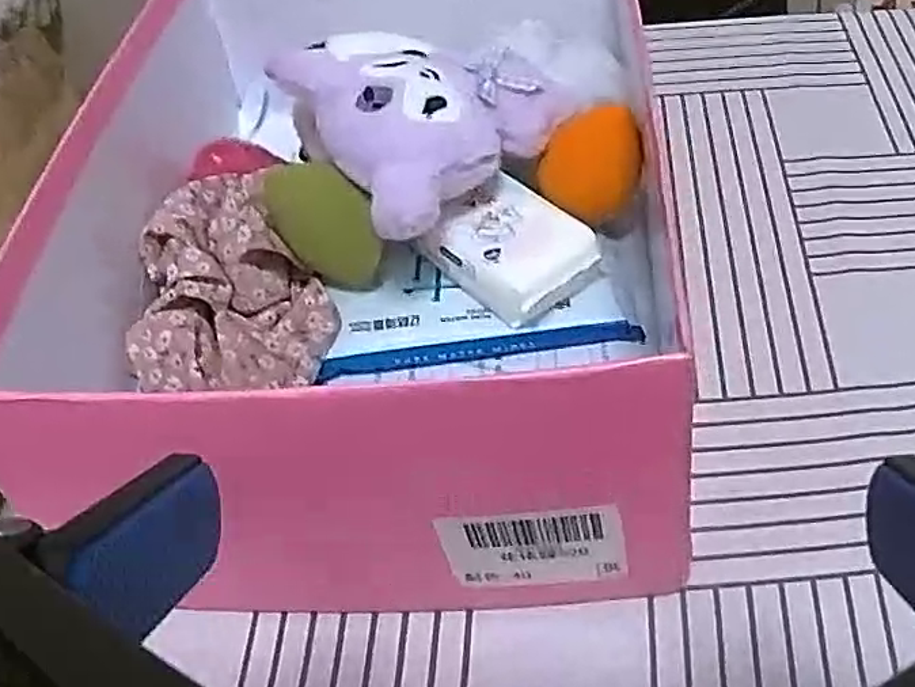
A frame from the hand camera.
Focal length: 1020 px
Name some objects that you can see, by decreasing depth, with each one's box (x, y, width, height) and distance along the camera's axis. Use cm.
1. orange plush ball: [535, 103, 108, 124], 38.2 cm
2. white tissue pack: [418, 174, 185, 153], 36.9 cm
3. green plush toy: [261, 162, 123, 129], 36.6 cm
4. purple plush toy: [267, 46, 306, 196], 35.4 cm

